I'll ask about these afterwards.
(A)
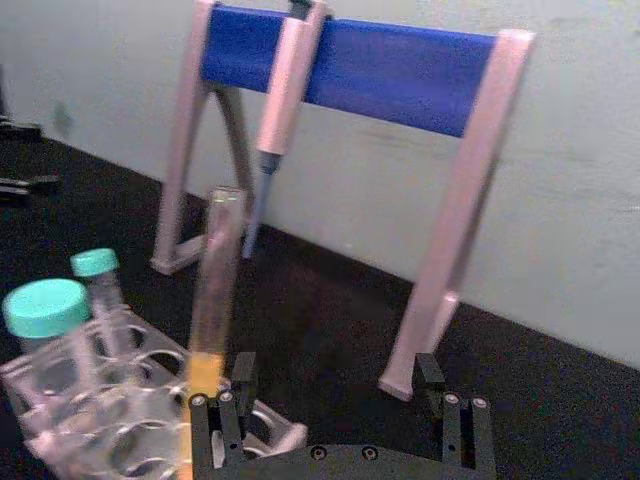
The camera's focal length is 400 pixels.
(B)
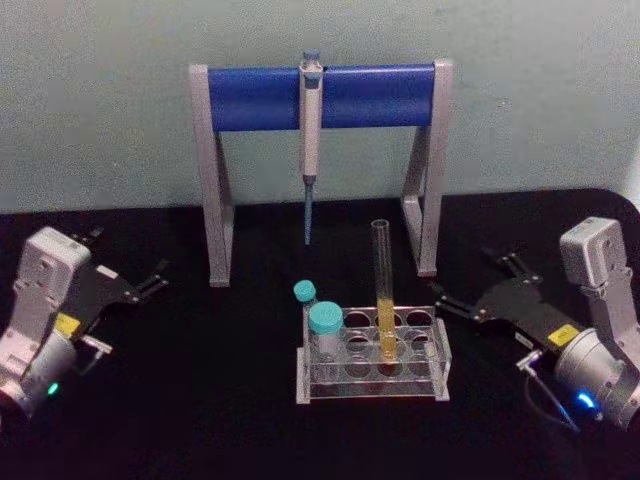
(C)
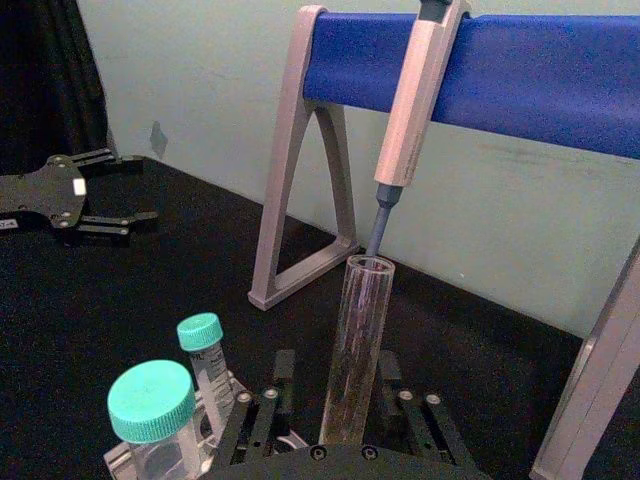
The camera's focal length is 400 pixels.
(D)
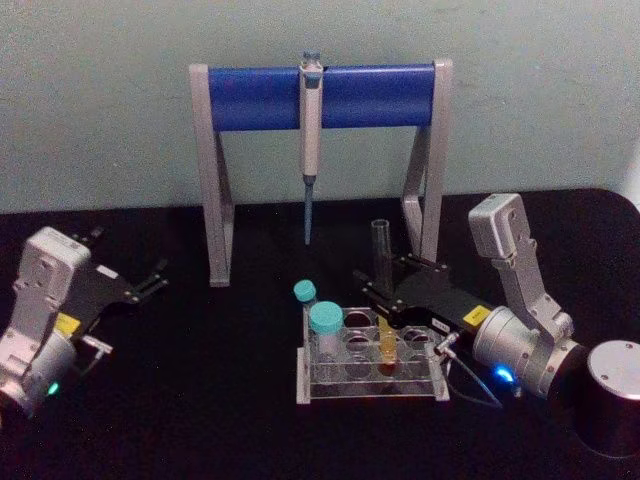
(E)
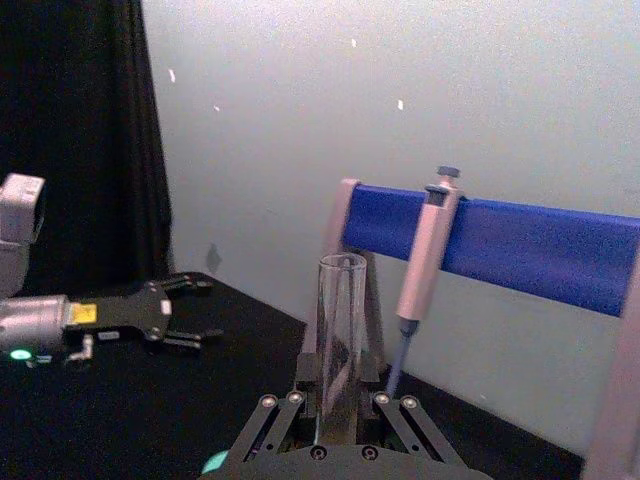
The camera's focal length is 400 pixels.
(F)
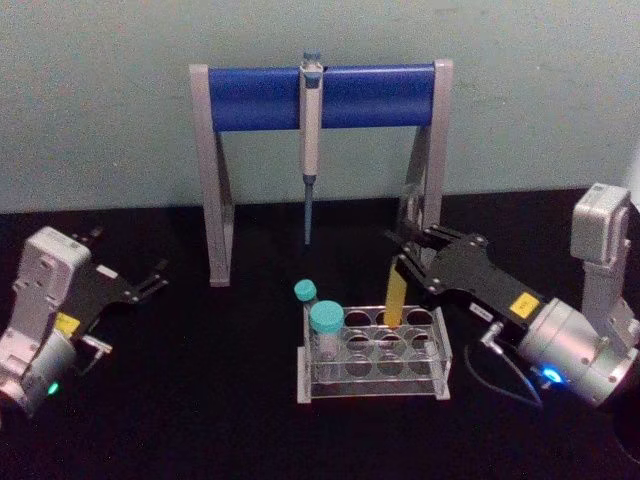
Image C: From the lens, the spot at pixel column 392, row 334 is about 375mm away.
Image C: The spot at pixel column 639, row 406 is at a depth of 307mm.
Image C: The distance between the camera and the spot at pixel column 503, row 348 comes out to 359mm.
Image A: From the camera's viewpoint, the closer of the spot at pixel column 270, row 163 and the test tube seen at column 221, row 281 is the test tube seen at column 221, row 281.
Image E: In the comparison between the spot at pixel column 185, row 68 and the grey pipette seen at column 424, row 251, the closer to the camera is the grey pipette seen at column 424, row 251.
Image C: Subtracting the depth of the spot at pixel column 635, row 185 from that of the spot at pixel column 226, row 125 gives 311mm.
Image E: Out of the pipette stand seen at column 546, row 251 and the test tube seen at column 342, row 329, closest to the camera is the test tube.
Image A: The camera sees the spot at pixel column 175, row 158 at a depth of 387mm.
